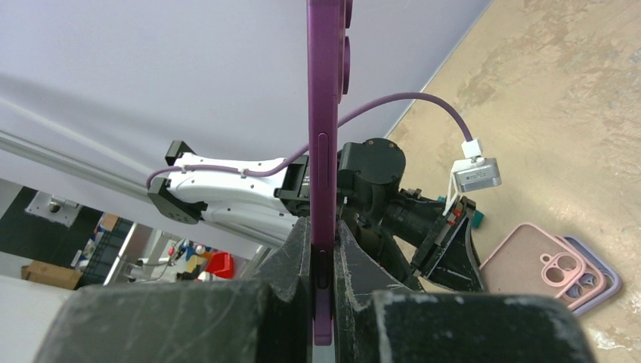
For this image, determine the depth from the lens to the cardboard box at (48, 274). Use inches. 96.9
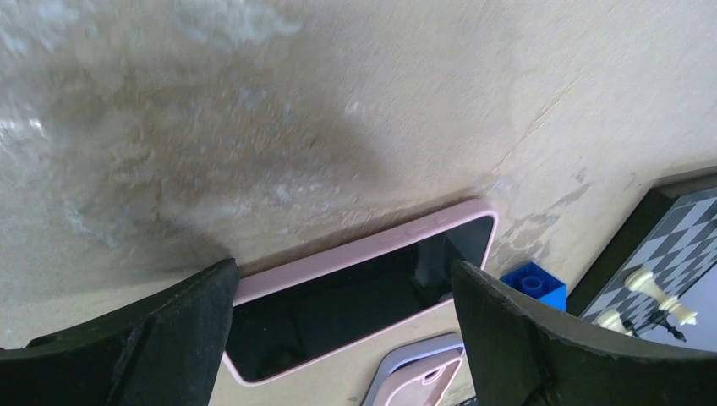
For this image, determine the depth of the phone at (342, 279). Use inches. 6.6
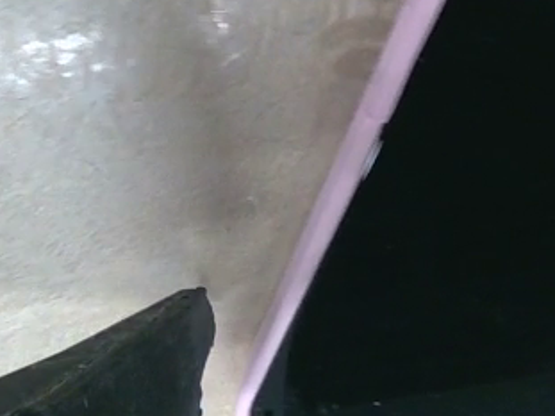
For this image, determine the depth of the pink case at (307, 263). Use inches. 5.7
